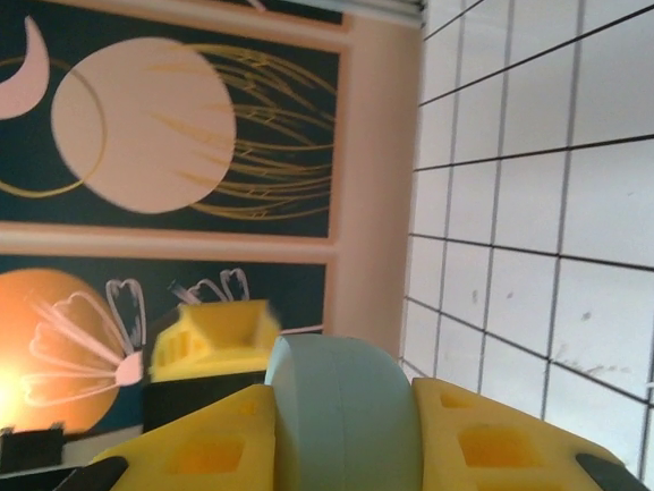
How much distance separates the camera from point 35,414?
645 millimetres

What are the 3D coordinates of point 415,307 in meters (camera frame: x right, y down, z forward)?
(0.135, 0.095, 0.682)

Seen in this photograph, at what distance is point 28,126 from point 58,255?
18.4cm

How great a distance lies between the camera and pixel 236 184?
709mm

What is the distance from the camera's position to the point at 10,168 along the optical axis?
0.625 meters

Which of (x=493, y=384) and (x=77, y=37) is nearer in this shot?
(x=493, y=384)

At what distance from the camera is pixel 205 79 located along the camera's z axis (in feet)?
2.249

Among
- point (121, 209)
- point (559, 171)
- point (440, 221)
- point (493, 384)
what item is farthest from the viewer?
point (121, 209)

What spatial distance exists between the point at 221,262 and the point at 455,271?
1.173 feet

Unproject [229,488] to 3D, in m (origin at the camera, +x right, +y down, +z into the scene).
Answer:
(-0.012, 0.031, 0.057)

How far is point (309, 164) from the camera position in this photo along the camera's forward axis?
2.420 feet

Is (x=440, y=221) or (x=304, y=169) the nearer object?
(x=440, y=221)

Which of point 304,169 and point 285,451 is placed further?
point 304,169

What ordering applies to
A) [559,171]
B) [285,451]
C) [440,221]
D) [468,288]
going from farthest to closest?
1. [440,221]
2. [468,288]
3. [559,171]
4. [285,451]

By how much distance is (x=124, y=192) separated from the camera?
666 mm

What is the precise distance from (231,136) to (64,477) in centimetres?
58.6

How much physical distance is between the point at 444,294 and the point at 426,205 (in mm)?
137

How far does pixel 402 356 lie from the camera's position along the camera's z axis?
2.340 feet

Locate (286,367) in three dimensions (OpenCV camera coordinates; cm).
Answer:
(-0.8, 2.3, 8.6)

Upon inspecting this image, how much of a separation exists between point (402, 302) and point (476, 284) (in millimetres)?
199

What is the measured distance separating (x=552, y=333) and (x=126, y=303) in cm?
57.4

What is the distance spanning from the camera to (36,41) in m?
0.623

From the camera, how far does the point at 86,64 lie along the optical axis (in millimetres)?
641
